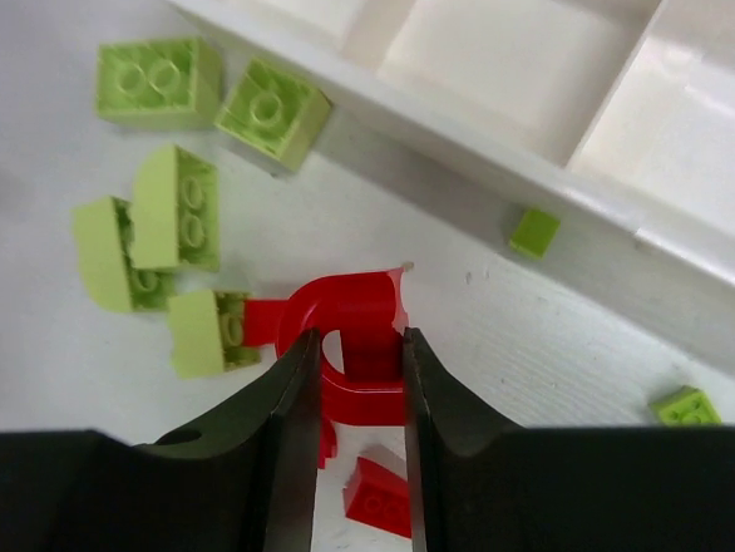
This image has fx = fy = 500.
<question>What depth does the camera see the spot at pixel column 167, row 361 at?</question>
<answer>The distance between the lens and the spot at pixel column 167, row 361 is 0.222 m.</answer>
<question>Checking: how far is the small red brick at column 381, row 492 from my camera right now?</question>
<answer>The picture puts the small red brick at column 381, row 492 at a depth of 0.180 m.</answer>
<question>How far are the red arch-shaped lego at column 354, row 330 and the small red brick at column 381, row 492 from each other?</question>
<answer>A string stretched from the red arch-shaped lego at column 354, row 330 to the small red brick at column 381, row 492 would measure 0.078 m.</answer>
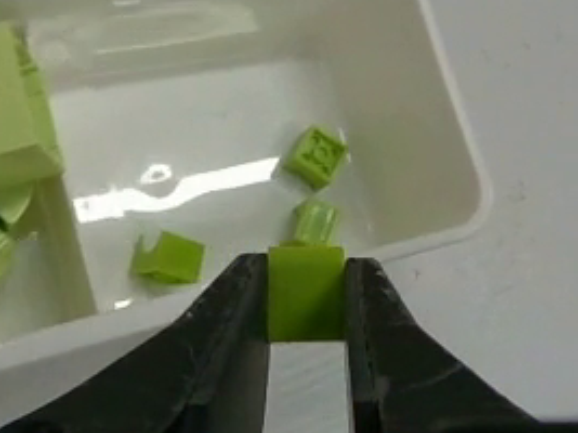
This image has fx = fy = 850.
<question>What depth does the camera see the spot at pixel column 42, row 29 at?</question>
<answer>The distance between the lens and the spot at pixel column 42, row 29 is 0.242 m.</answer>
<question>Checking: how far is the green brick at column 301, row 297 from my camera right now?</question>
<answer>The picture puts the green brick at column 301, row 297 at a depth of 0.138 m.</answer>
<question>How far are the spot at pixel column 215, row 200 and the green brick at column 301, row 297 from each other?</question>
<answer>A string stretched from the spot at pixel column 215, row 200 to the green brick at column 301, row 297 would measure 0.156 m.</answer>
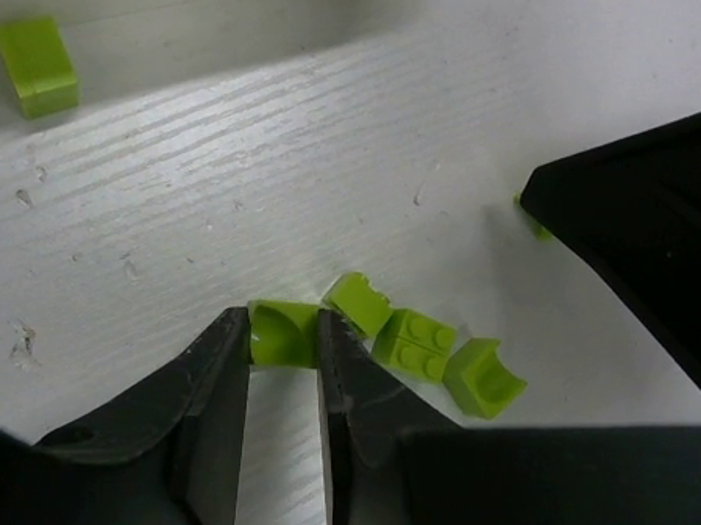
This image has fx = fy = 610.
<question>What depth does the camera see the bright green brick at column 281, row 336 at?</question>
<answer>The distance between the lens and the bright green brick at column 281, row 336 is 0.151 m.</answer>
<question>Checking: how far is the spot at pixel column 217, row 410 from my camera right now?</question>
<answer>The picture puts the spot at pixel column 217, row 410 at a depth of 0.104 m.</answer>
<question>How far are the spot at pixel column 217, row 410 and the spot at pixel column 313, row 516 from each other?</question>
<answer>A string stretched from the spot at pixel column 217, row 410 to the spot at pixel column 313, row 516 would measure 0.068 m.</answer>
